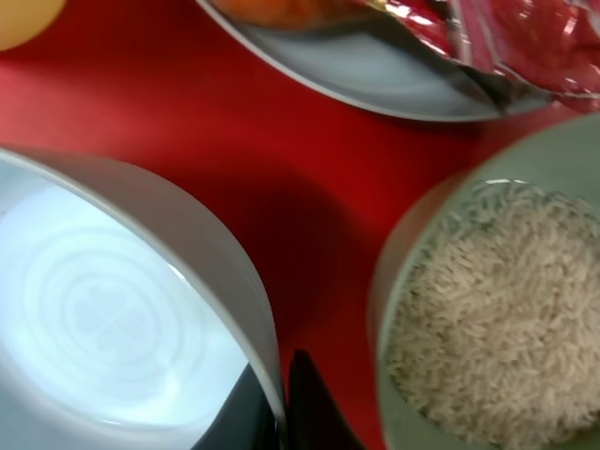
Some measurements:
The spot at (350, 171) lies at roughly 0.137 metres from the camera.
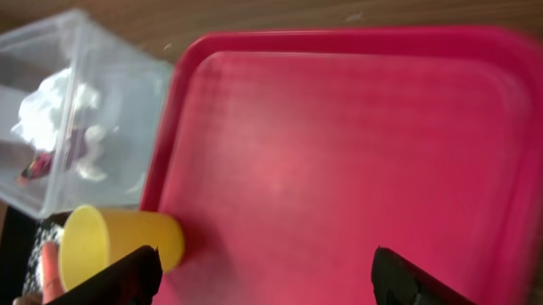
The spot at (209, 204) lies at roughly 0.272 metres from the camera.
